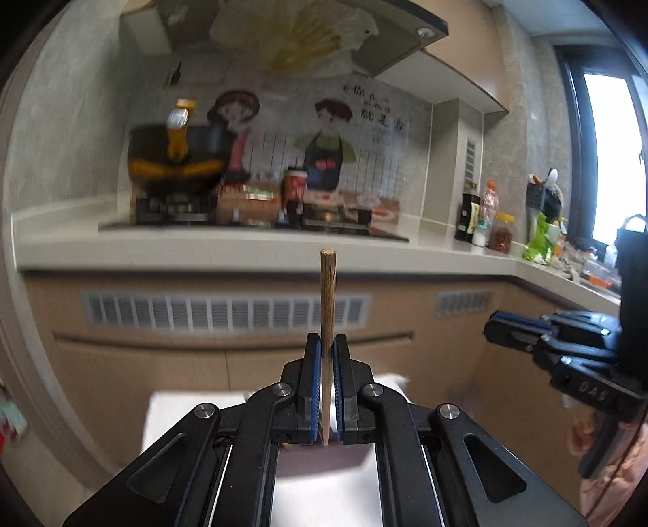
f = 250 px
Estimate depth: pixel (494, 183). Give it in centimetres. -> 86.4 cm.
Find the distance between pixel (412, 93) and the camera. Give it in centimetres. -> 93.6 cm.
Distance between pixel (198, 112) and pixel (198, 161) please
Give it in centimetres. -> 47.8 cm.
Which one is closer up, pixel (135, 209) or pixel (198, 112)? -> Pixel (135, 209).
